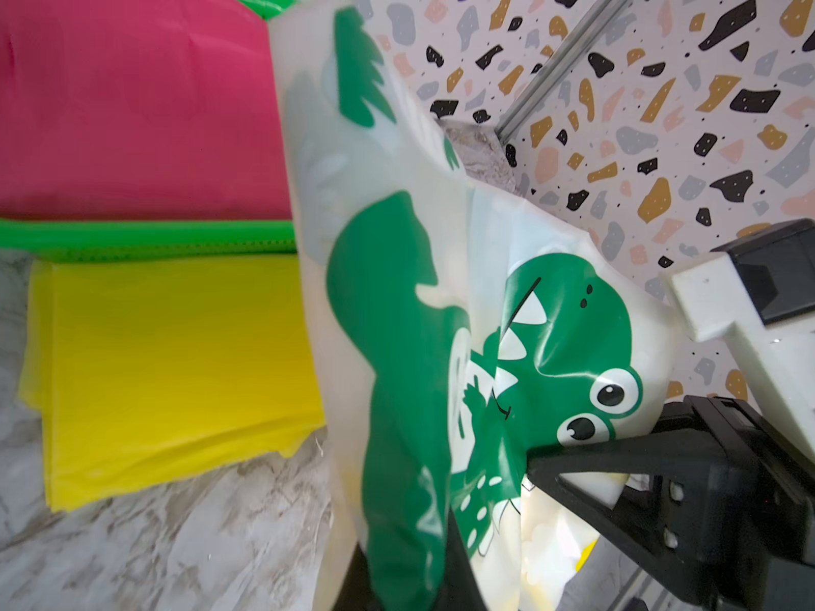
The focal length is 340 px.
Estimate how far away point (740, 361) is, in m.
0.14
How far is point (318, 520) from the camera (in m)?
0.31
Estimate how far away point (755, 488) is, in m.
0.13
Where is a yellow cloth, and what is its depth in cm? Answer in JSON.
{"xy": [169, 385], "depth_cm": 27.1}
